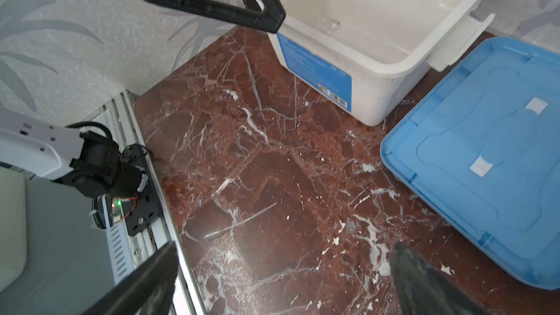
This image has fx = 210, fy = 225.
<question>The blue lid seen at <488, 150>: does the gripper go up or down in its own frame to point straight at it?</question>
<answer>Down</answer>
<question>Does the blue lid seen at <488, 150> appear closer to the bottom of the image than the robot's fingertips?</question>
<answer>No</answer>
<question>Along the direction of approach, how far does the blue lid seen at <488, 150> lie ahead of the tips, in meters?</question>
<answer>Approximately 0.214 m</answer>
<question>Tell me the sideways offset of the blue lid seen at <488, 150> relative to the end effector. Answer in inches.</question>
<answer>12.8 in to the right</answer>
